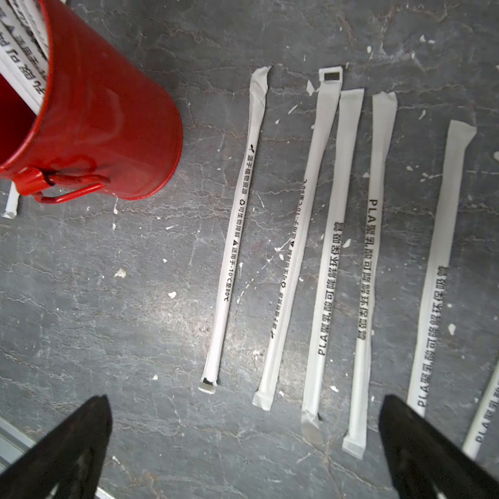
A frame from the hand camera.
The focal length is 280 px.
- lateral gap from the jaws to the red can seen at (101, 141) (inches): left by 3
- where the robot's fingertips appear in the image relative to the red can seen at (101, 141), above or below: below
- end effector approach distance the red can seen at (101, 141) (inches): 4
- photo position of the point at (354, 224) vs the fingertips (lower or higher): higher
